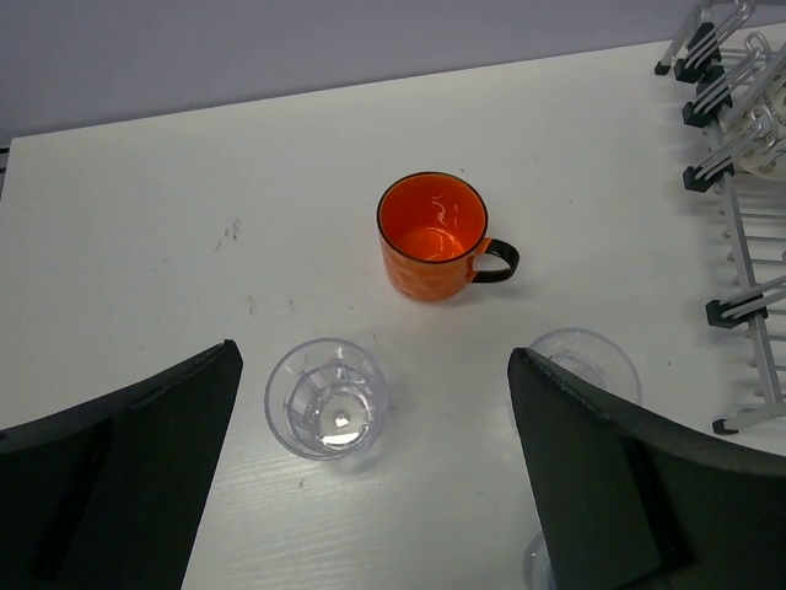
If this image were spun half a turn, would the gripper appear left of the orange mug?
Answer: no
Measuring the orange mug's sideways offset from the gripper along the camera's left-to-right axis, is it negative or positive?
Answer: positive
